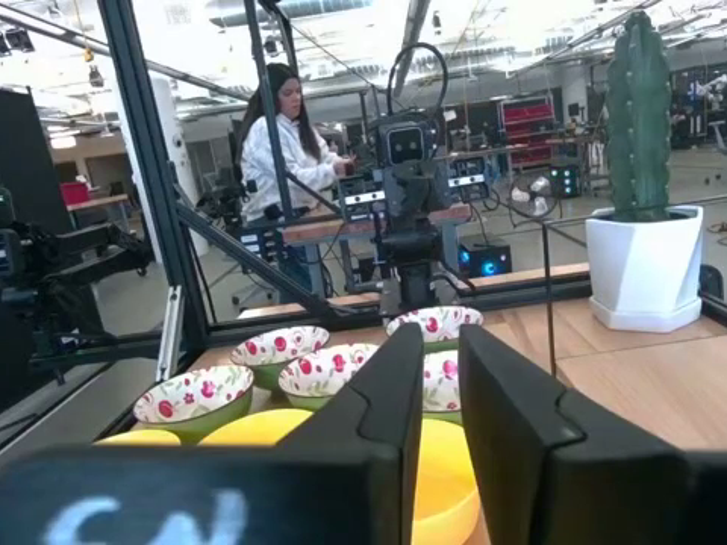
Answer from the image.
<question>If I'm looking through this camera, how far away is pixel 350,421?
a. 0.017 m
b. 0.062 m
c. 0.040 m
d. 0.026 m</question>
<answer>b</answer>
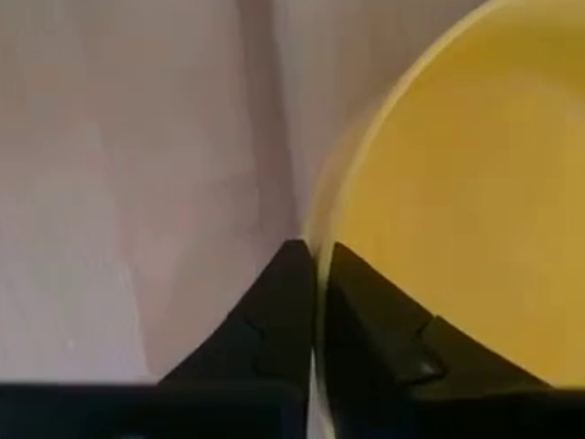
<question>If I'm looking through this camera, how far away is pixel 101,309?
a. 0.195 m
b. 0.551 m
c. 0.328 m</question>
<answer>a</answer>
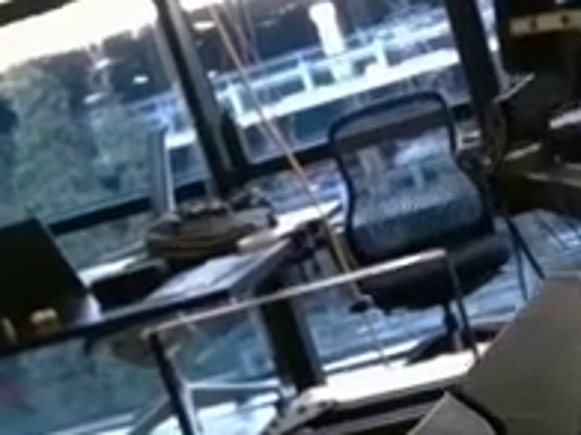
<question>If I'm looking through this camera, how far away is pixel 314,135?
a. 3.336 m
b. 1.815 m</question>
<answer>a</answer>
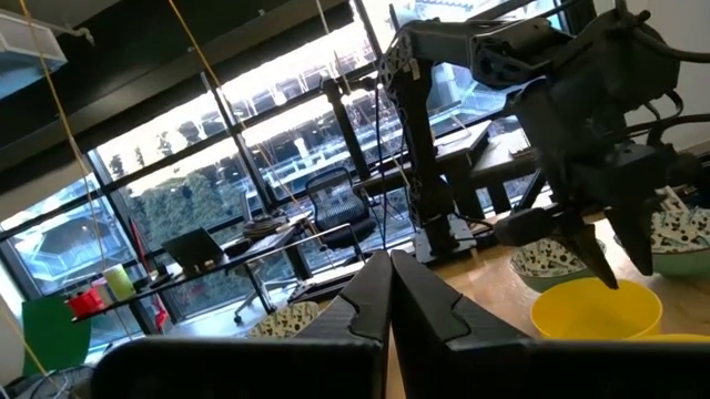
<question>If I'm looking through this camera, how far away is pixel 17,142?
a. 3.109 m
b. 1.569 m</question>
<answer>a</answer>
